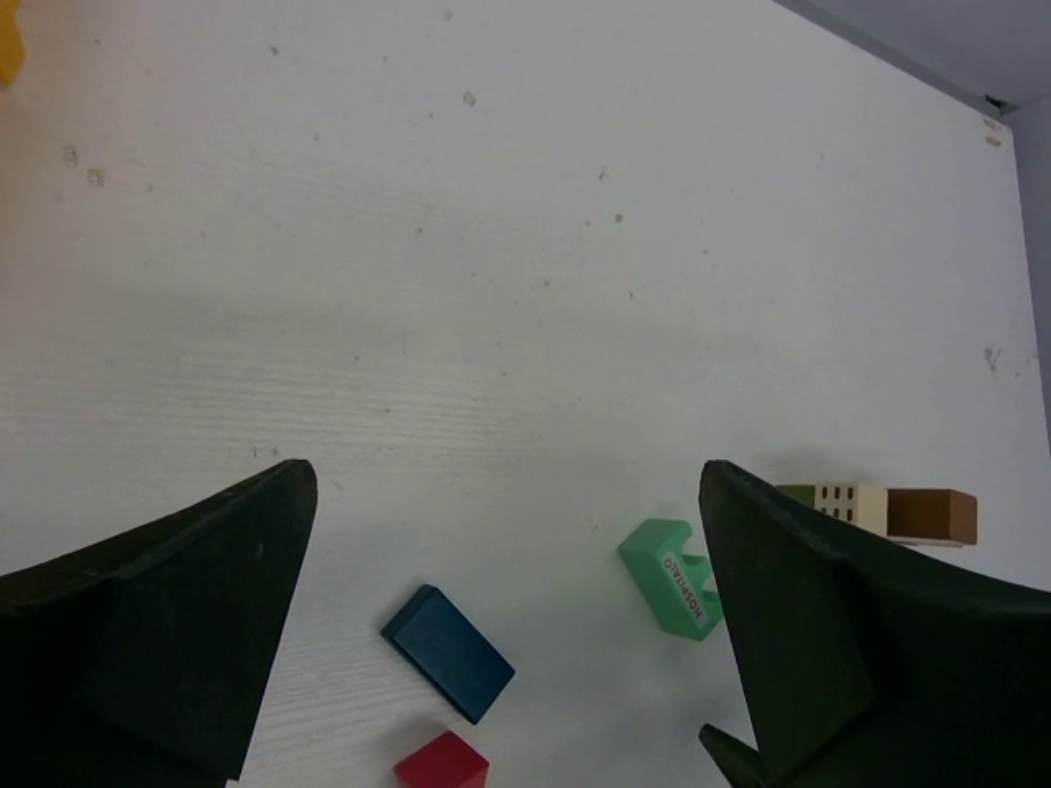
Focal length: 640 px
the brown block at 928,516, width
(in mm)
Something like 29 millimeters.

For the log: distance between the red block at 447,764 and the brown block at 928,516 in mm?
Roughly 302 millimeters in a straight line.

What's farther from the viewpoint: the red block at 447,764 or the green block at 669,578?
The green block lies farther out.

